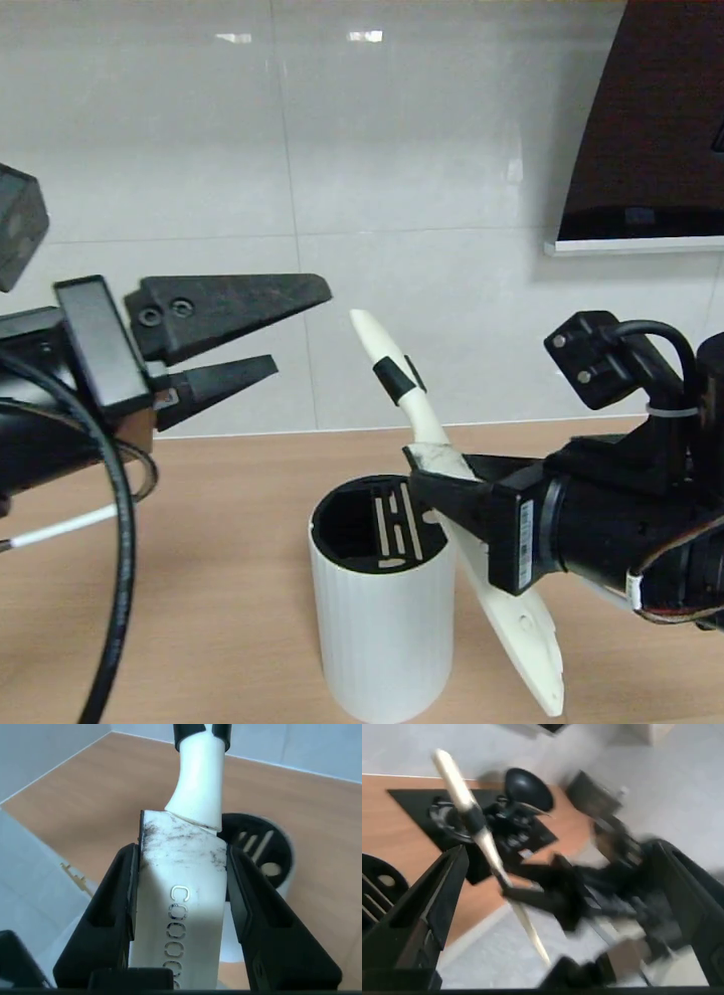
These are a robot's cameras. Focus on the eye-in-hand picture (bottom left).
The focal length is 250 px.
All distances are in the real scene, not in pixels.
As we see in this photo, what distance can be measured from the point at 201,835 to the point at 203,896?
34 millimetres

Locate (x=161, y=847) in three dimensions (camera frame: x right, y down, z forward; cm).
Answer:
(-1.1, -0.6, 13.4)

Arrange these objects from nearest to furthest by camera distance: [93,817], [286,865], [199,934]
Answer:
[199,934] < [286,865] < [93,817]

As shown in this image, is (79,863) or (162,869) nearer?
(162,869)

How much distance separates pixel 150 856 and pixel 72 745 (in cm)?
109.7

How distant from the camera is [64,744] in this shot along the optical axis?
0.99m

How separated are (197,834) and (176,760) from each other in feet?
2.78

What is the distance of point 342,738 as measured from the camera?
56.2cm

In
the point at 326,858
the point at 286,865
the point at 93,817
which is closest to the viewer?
the point at 286,865

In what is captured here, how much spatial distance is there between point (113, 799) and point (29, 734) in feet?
1.43

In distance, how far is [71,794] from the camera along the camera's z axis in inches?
36.20

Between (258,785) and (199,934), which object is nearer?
(199,934)

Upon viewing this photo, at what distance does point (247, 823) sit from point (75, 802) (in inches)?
28.70

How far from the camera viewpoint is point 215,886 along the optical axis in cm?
13.3

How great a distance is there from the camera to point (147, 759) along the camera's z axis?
0.97m

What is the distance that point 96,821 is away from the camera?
0.77 m

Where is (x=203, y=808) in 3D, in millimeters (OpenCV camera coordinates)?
(13, -29, 139)

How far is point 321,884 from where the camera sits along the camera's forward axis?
494mm

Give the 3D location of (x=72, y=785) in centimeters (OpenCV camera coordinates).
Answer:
(-44.0, -29.7, 96.6)

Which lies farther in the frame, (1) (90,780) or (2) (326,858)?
(1) (90,780)

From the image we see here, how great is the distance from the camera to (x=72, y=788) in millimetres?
952

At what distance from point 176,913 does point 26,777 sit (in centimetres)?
111.2

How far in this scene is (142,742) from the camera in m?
1.02
